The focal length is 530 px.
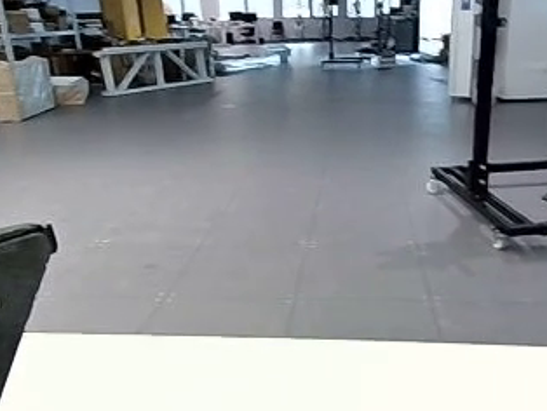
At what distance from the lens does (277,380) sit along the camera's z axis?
378 mm

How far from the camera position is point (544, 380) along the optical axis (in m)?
0.358

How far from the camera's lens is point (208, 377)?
38.5 centimetres

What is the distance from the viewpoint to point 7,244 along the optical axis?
8.6 cm

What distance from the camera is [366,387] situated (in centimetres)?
36.3

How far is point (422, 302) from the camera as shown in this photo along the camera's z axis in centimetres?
192.3

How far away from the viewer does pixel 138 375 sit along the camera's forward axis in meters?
0.393
